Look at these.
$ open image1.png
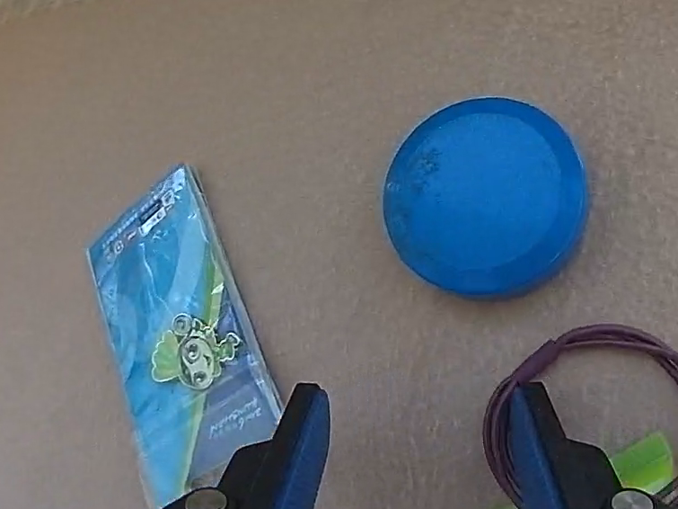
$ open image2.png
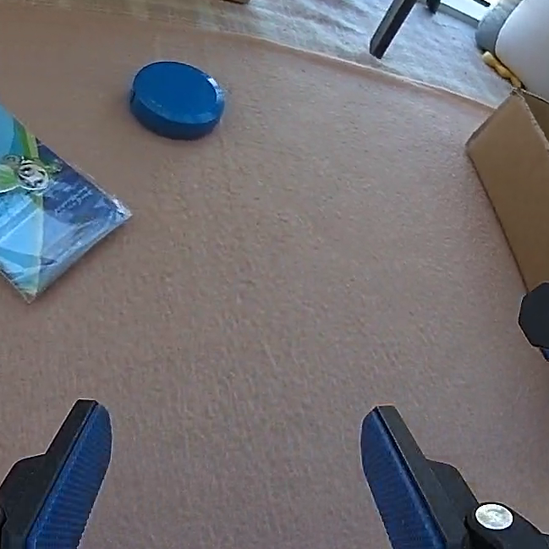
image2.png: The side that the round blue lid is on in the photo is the left.
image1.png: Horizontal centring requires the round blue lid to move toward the left.
